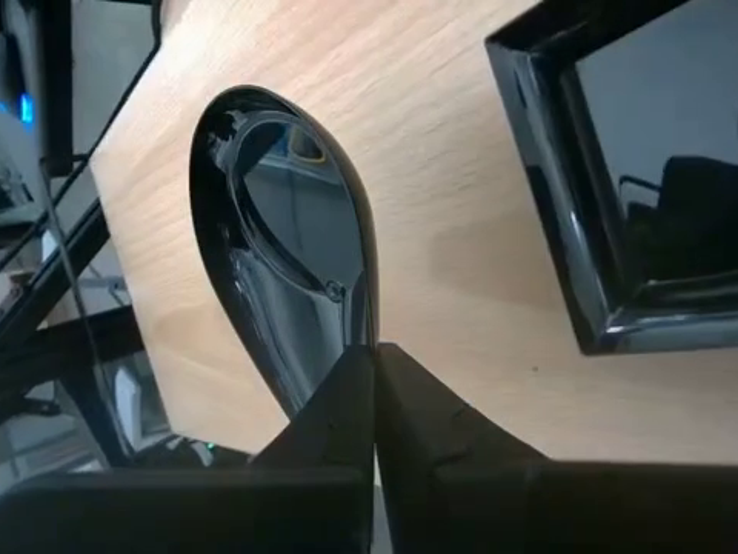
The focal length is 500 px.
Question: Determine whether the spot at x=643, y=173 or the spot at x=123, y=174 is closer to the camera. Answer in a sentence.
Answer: It looks like the spot at x=643, y=173 is nearer.

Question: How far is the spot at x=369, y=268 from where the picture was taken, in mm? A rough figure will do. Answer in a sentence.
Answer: It's 113 millimeters away.

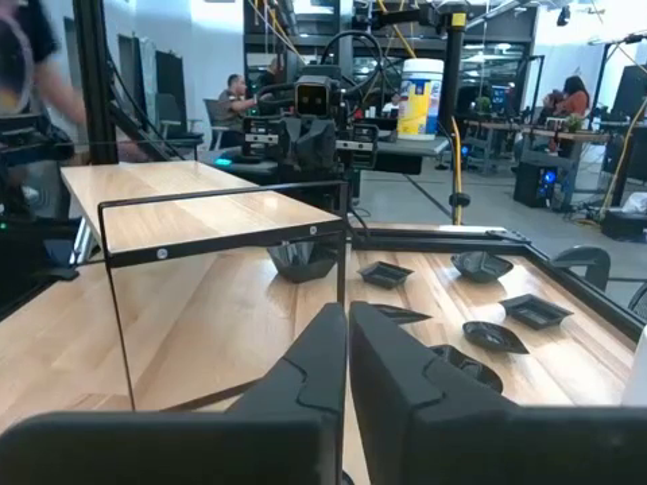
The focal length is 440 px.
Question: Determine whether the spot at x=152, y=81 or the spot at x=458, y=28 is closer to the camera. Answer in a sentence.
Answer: It looks like the spot at x=458, y=28 is nearer.

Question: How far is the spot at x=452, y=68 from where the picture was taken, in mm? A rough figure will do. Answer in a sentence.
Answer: It's 1312 millimeters away.

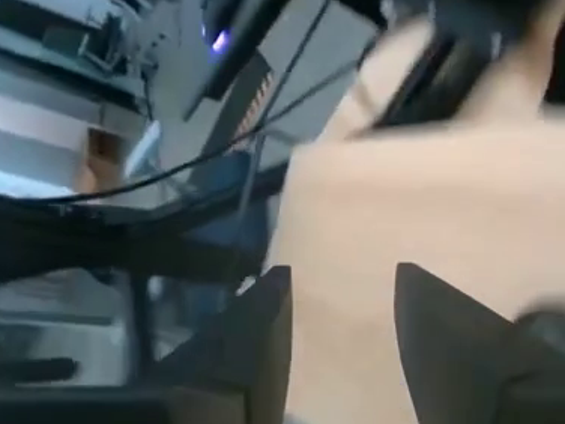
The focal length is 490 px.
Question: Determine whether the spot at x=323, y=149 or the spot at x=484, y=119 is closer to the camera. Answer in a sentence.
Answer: It looks like the spot at x=323, y=149 is nearer.

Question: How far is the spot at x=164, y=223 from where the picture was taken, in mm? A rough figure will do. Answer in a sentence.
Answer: It's 440 millimeters away.

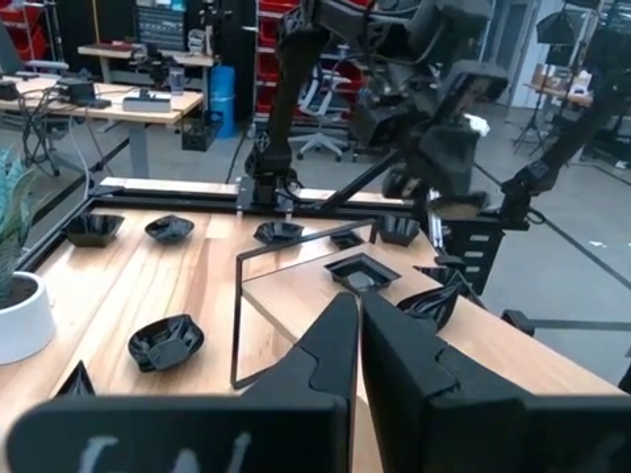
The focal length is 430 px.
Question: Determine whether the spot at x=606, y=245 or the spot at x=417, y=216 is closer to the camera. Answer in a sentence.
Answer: It looks like the spot at x=417, y=216 is nearer.

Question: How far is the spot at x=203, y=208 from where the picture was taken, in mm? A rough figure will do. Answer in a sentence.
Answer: It's 932 millimeters away.

